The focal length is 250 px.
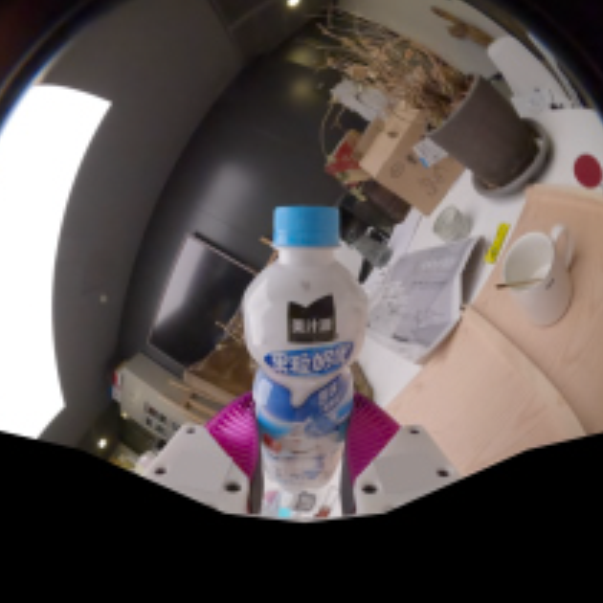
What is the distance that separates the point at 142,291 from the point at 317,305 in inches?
127.07

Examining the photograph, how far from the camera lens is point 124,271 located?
242.5cm

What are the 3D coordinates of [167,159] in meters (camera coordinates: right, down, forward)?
(-1.424, -1.487, 2.050)

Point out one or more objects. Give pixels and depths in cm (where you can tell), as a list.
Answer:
- light table (529,377)
- white mug (529,262)
- cardboard box (420,153): 57.3 cm
- clear plastic water bottle (302,348)

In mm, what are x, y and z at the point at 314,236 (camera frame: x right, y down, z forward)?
(5, -24, 92)

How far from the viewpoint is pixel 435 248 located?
1.748 ft

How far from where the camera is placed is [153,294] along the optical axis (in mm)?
2644

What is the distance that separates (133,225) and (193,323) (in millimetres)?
1302

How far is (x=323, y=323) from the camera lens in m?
0.091

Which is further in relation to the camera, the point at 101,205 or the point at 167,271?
the point at 167,271

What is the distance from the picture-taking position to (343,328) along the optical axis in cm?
9.4

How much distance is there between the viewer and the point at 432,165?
587 millimetres

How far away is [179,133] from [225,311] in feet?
6.595

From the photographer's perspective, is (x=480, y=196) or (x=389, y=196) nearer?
(x=480, y=196)

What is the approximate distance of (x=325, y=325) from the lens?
9.2 centimetres

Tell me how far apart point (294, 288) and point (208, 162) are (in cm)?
279.0

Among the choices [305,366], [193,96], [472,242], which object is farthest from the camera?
[193,96]

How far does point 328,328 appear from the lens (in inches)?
3.63
